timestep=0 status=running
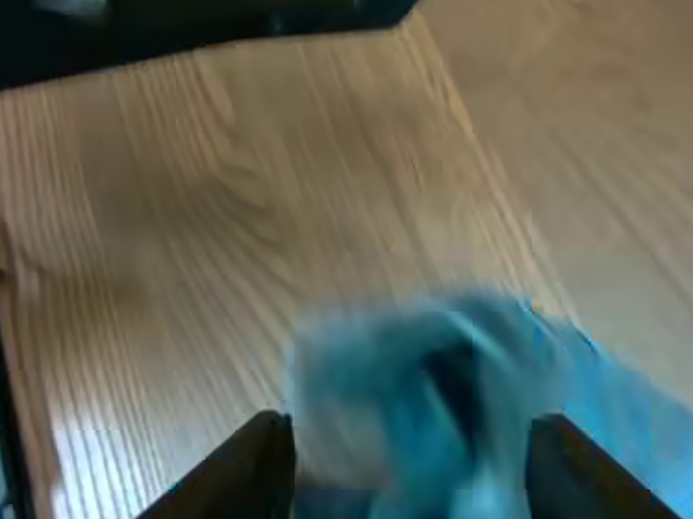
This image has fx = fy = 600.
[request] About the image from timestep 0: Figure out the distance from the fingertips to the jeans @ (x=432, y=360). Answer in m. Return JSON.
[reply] {"answer_m": 0.302}
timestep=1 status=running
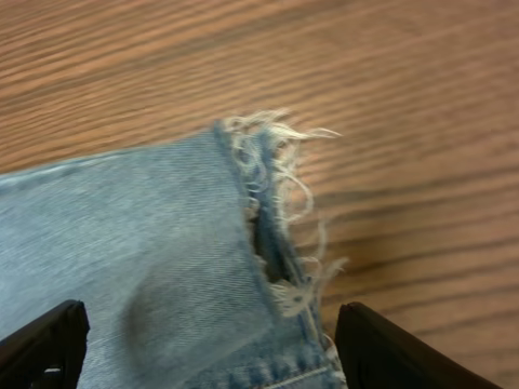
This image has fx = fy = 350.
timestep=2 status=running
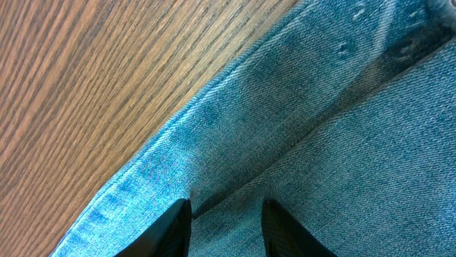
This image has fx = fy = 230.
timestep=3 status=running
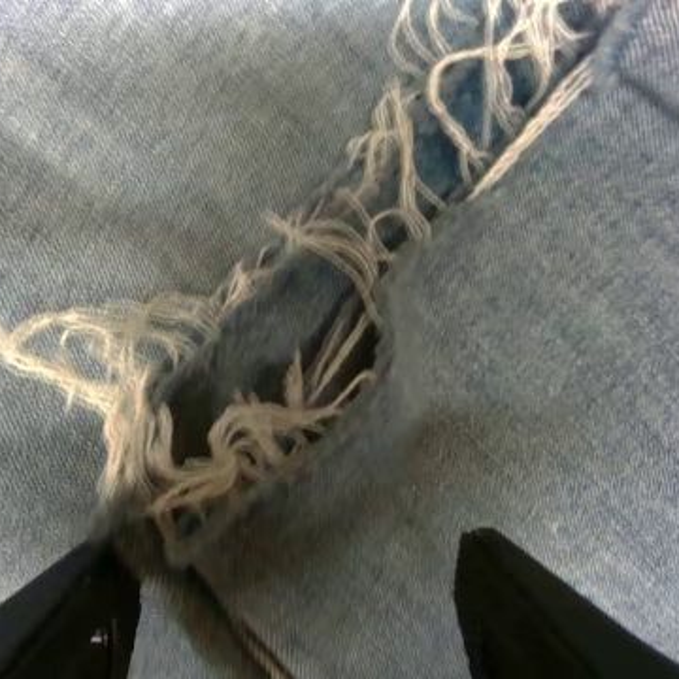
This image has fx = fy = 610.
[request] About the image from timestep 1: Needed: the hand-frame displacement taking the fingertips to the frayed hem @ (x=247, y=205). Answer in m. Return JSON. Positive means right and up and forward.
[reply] {"right_m": 0.015, "up_m": 0.003, "forward_m": 0.064}
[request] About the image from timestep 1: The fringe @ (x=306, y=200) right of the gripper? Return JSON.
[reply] {"answer": true}
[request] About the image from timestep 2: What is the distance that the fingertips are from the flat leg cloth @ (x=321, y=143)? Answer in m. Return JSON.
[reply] {"answer_m": 0.047}
